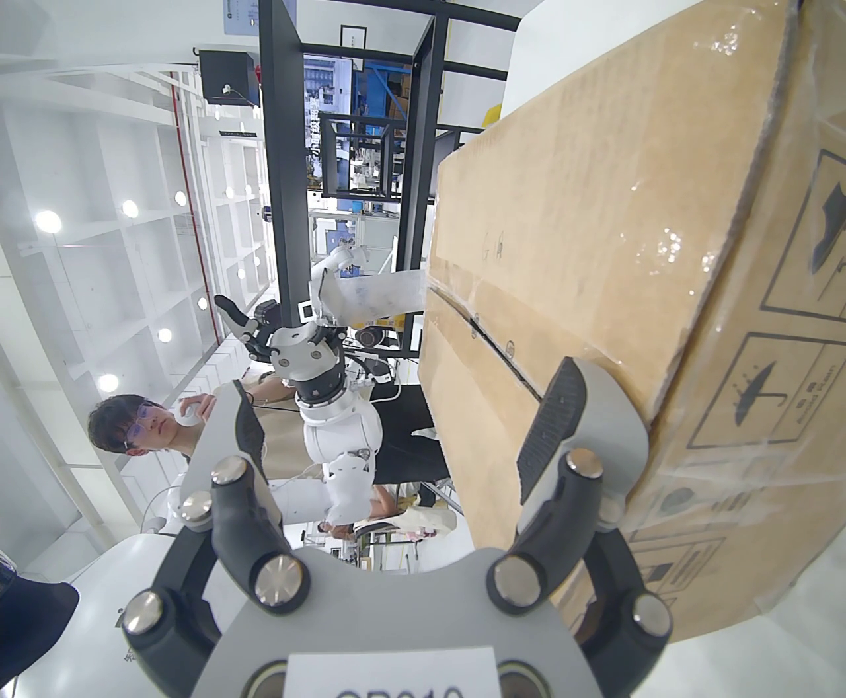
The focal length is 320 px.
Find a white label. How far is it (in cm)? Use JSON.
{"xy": [439, 672], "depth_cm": 4.6}
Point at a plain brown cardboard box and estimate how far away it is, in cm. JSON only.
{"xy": [642, 221], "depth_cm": 7.9}
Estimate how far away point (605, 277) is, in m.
0.093
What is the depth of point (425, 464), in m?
1.031
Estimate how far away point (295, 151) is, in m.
0.806
